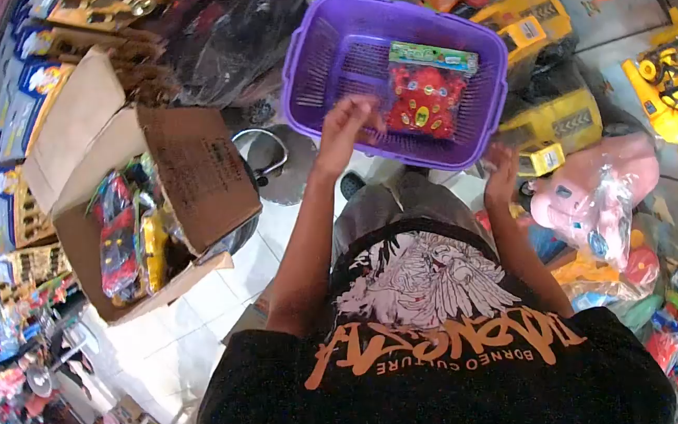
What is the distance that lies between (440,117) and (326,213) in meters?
0.354

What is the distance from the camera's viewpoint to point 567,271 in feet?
2.963

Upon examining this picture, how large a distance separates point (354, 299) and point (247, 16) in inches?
33.74

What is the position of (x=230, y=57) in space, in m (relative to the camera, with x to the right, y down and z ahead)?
(-0.361, -0.469, 0.891)

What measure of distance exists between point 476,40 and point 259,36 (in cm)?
67.2

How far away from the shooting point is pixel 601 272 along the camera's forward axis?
82.7cm

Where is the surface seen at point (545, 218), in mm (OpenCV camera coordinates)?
(680, 35, 915)

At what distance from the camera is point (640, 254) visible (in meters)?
0.669

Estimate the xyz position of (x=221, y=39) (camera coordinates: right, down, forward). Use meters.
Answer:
(-0.380, -0.499, 0.829)

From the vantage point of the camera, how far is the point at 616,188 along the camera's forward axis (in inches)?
23.20

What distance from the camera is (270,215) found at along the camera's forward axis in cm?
158.5

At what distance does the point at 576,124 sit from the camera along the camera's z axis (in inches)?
32.43

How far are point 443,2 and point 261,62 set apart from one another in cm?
65.1

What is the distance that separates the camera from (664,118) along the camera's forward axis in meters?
0.323

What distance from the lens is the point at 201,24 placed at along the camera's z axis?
79.6cm

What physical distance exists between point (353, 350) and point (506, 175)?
1.444 ft

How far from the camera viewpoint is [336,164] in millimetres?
449
